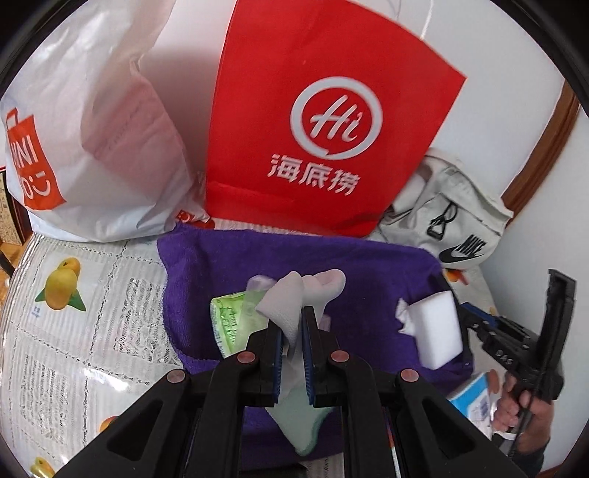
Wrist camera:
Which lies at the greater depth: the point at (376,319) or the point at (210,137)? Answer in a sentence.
The point at (376,319) is further away.

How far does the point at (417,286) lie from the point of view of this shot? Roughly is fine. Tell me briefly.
Maybe 0.29 meters.

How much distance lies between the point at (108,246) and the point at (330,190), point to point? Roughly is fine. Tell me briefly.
0.26 meters

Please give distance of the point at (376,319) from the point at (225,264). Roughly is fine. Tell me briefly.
Close to 0.18 meters.

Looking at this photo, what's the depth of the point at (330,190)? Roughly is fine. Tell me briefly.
Approximately 0.24 meters.

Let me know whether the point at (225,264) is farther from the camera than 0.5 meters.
No.

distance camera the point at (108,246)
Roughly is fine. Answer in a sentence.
Its depth is about 0.19 meters.

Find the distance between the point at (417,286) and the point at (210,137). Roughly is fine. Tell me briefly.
0.32 meters

